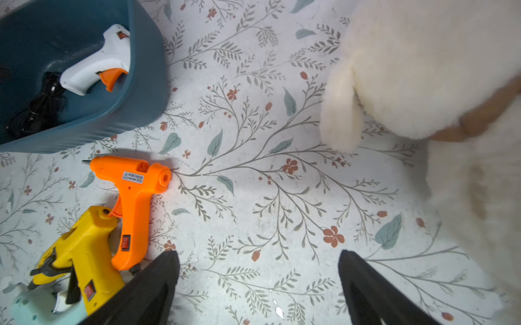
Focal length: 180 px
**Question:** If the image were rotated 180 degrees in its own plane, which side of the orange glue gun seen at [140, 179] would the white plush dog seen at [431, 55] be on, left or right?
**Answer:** left

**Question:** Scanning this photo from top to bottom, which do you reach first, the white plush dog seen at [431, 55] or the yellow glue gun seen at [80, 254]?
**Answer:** the white plush dog

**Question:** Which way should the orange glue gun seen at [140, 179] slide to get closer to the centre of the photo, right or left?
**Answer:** right

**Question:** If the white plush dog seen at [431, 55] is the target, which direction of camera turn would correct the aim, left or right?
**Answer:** right

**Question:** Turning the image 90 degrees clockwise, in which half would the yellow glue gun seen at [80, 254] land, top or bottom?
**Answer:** top

